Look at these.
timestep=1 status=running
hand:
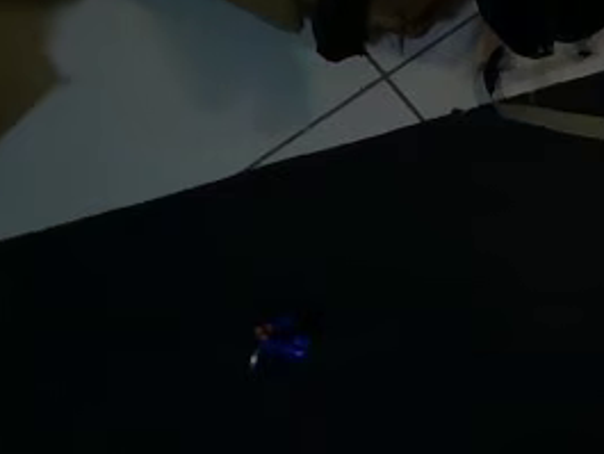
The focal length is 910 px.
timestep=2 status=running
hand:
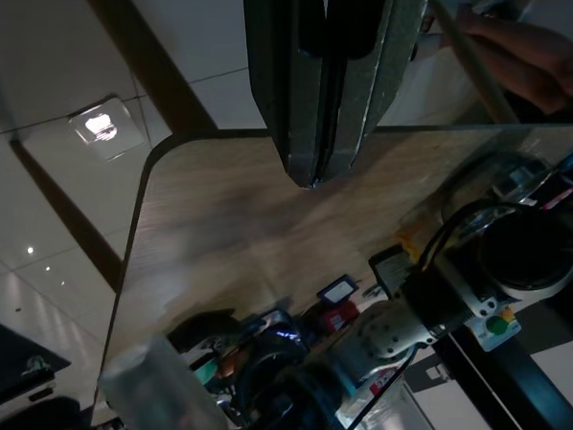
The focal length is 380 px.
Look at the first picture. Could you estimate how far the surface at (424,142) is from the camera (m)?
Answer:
about 0.735 metres
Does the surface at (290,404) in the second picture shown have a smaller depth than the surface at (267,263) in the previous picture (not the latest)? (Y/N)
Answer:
Y
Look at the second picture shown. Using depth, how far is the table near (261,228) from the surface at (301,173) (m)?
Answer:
about 0.278 metres
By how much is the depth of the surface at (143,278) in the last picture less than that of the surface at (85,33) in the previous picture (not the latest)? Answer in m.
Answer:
0.507 metres
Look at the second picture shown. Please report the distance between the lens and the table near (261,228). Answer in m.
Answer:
about 0.377 metres
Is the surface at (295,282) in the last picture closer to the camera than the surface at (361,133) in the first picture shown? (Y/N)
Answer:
Y
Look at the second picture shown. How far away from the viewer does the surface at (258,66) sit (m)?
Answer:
about 0.070 metres
